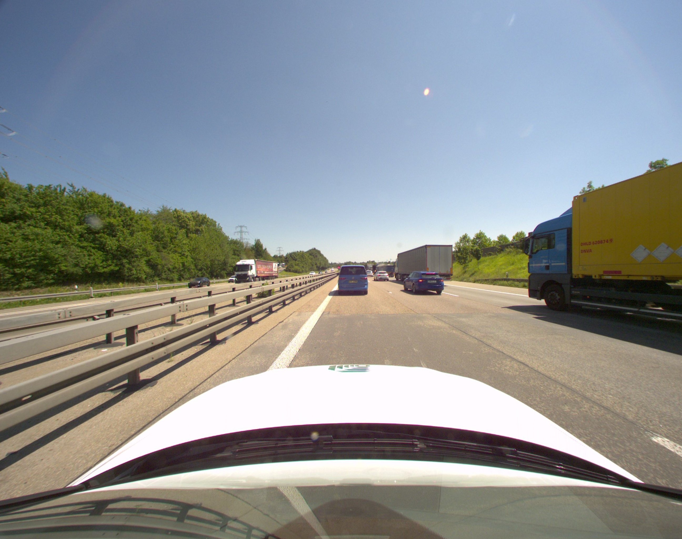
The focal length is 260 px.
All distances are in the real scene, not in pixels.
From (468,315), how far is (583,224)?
472 centimetres

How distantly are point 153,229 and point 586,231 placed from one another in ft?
189

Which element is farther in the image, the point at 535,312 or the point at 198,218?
the point at 198,218

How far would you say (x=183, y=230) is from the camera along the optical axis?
64.6 metres

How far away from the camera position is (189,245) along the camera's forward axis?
5730 cm

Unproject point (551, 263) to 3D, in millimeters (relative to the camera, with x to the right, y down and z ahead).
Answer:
(7759, -188, 9617)

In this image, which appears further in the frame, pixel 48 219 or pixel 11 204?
pixel 48 219

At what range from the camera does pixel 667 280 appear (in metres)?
7.59

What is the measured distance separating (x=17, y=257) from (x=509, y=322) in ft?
117

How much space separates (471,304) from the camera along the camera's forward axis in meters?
11.0

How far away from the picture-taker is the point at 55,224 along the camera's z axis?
26682 mm

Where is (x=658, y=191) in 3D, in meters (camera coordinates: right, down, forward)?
(7.70, -1.87, 6.27)

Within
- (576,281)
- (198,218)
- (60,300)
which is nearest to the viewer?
(576,281)

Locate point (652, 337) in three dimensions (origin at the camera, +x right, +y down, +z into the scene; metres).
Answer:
(6.70, 1.50, 5.57)

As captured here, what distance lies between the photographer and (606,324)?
22.6ft

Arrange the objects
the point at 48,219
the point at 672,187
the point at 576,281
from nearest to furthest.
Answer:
1. the point at 672,187
2. the point at 576,281
3. the point at 48,219

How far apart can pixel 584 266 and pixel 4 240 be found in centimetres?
3826

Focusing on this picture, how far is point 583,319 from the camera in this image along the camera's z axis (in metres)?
7.65

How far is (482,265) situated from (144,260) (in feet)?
178

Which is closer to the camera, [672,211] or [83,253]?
[672,211]

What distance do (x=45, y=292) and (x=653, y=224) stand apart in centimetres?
4019

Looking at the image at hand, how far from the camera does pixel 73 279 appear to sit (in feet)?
91.1

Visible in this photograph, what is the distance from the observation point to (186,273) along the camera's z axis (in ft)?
168
